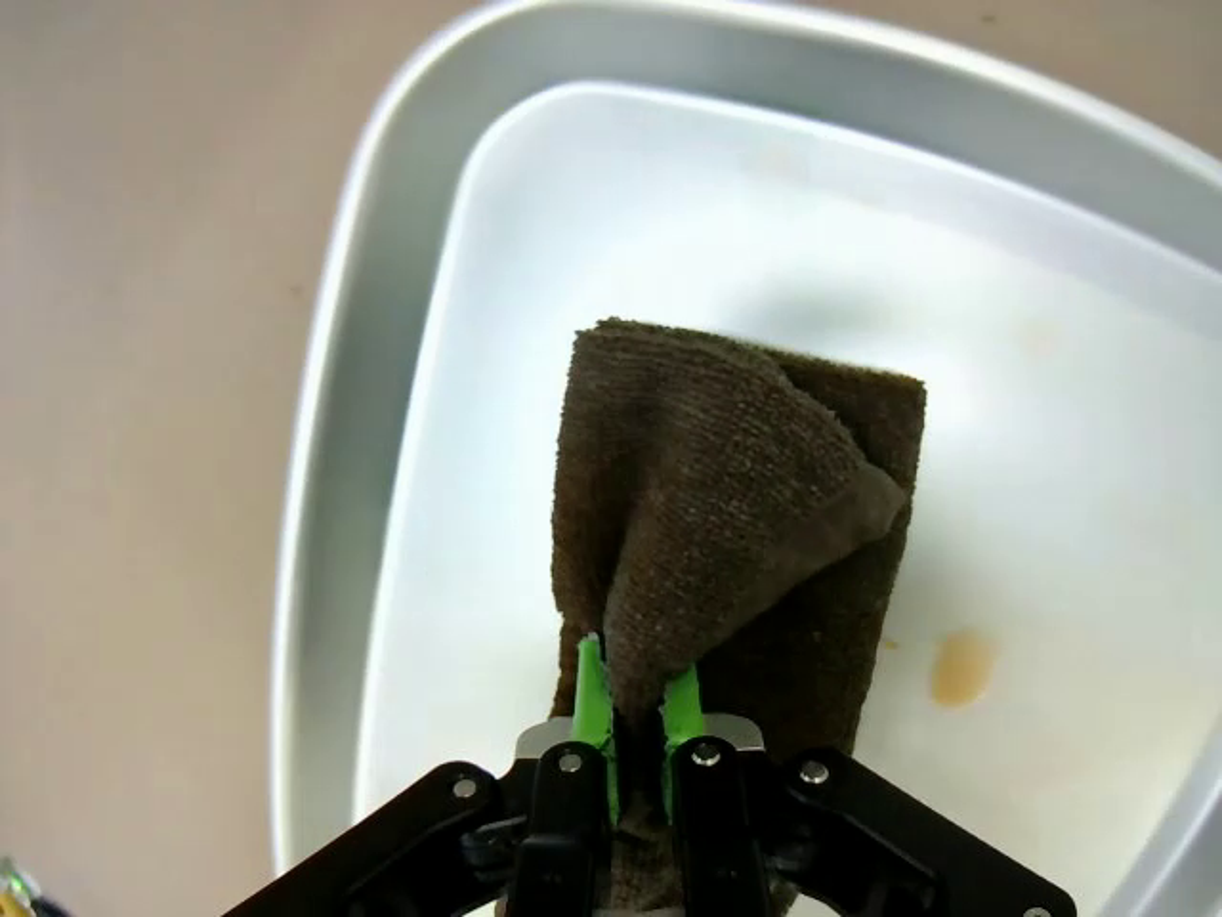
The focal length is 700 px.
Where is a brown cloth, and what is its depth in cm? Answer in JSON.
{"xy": [728, 469], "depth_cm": 12.2}
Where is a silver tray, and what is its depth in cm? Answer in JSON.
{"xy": [825, 182], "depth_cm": 14.5}
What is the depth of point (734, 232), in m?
0.151
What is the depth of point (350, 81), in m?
0.166
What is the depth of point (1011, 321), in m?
0.140
